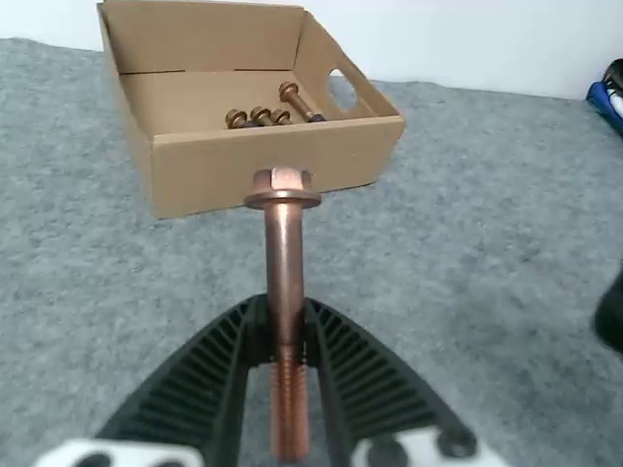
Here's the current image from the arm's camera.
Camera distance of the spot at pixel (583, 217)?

0.427m.

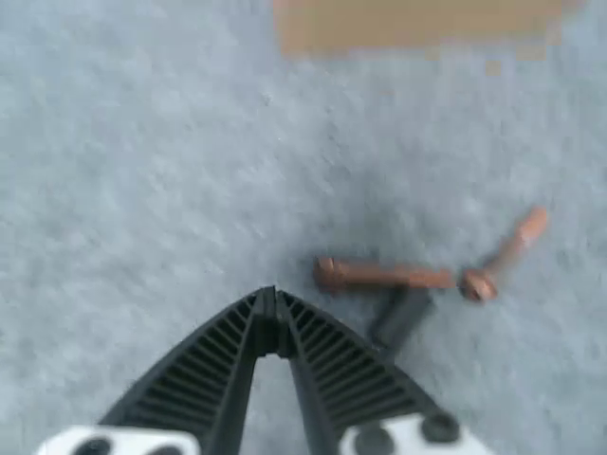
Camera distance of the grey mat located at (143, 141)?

0.236m.

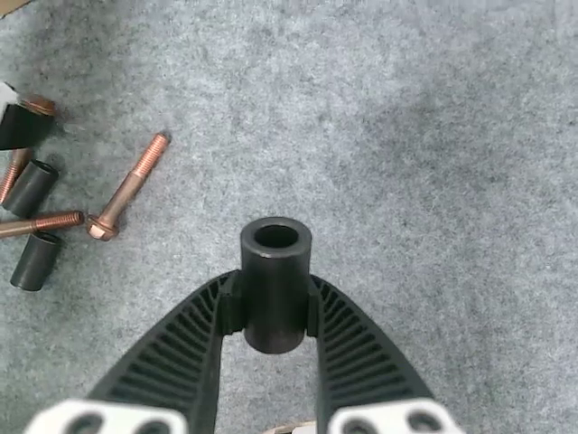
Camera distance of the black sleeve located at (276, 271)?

0.111m.

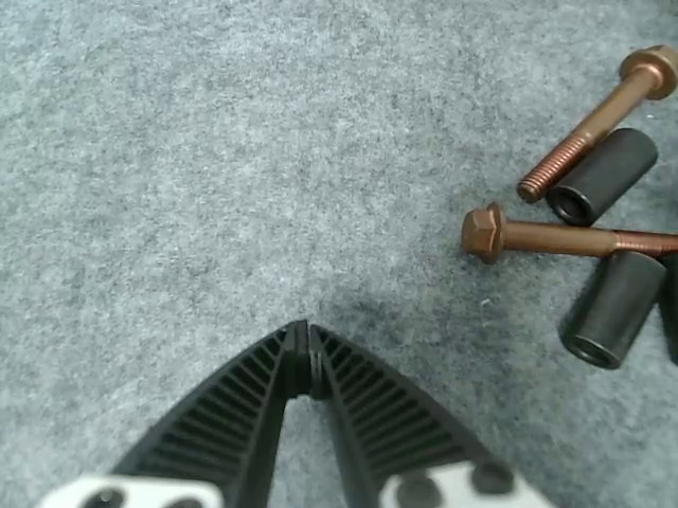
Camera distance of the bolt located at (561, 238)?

0.155m.

